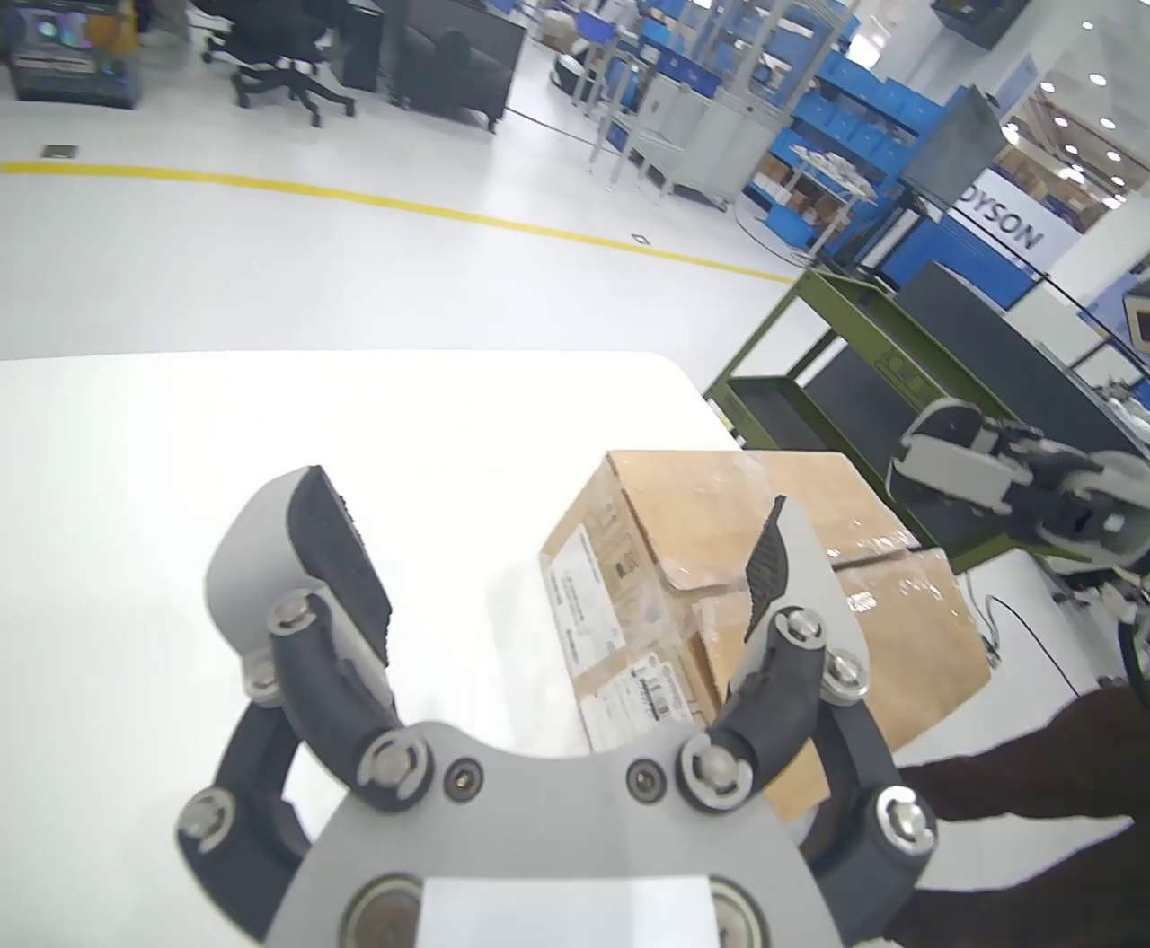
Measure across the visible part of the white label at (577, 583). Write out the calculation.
True size ≈ 10.1 cm
Opposite edges: (566, 541), (598, 661)
Size in pixels = √((598 - 566)² + (661 - 541)²) = 124 px
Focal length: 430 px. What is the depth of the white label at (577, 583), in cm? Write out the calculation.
Distance from the camera = focal length · true size / size in pixels = 430 · 10.1 / 124 = 35.0 cm
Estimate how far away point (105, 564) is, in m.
0.300
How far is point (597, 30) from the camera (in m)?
4.391
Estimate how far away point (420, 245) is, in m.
1.871
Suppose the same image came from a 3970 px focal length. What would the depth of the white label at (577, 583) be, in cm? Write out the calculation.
Distance from the camera = focal length · true size / size in pixels = 3970 · 10.1 / 124 = 323.4 cm
